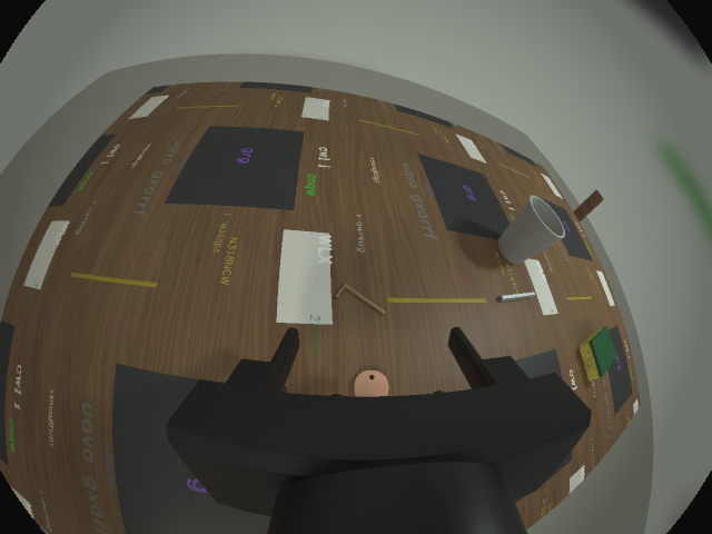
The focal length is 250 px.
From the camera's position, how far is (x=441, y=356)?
0.672 ft

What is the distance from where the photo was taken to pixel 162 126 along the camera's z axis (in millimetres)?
265

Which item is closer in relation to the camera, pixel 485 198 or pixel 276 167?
pixel 276 167

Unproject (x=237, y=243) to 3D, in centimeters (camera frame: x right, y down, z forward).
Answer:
(-10.5, -2.1, 20.8)

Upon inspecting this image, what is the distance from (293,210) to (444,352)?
0.195m

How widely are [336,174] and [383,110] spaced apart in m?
0.251

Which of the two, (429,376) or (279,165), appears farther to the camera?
(279,165)

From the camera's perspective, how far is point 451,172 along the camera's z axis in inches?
14.45

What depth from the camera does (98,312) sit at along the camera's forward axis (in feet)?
0.445

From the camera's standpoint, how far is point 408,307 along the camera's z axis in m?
0.222

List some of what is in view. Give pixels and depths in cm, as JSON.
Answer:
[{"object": "hex key", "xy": [358, 295], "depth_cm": 21.1}, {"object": "sponge", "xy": [597, 353], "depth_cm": 23.1}, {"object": "cup", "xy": [531, 231], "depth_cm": 24.9}]

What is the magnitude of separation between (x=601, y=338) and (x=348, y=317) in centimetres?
38.8

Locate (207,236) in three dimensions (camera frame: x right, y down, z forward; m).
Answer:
(-0.134, -0.028, 0.203)

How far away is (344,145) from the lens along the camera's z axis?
32.6 centimetres

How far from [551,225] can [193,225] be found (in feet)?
1.369

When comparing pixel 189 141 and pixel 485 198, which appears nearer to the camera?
pixel 189 141

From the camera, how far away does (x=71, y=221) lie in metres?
0.156

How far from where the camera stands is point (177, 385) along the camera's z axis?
13.7cm
